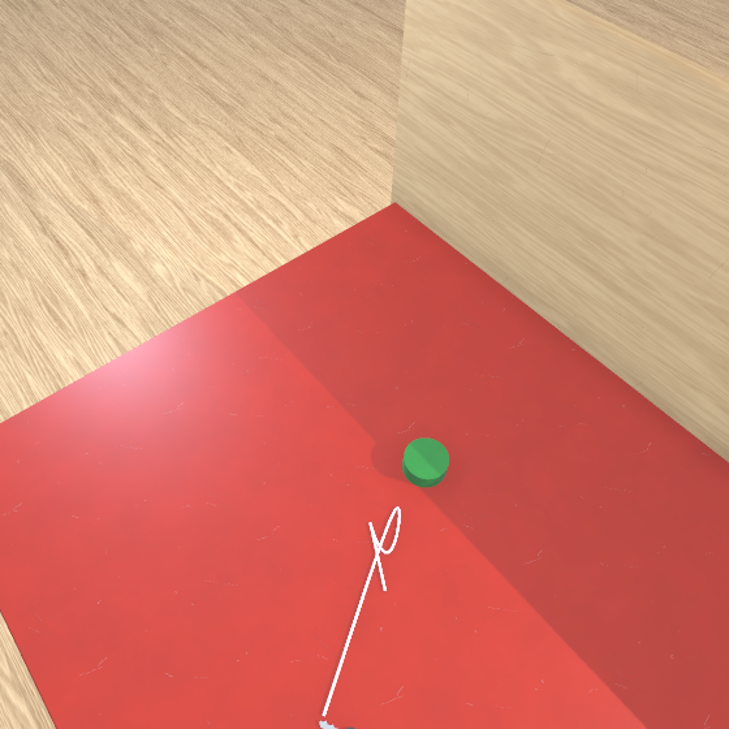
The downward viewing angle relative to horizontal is 55°.
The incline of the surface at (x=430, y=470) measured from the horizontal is 1°.
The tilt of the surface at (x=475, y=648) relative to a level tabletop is 0°.
